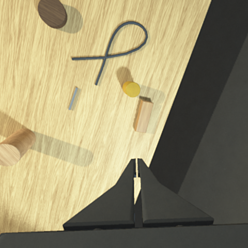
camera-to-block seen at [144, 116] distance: 17 inches
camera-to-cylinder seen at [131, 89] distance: 14 inches
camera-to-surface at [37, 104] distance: 16 inches
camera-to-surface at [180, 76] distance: 17 inches
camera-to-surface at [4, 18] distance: 13 inches
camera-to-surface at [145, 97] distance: 17 inches
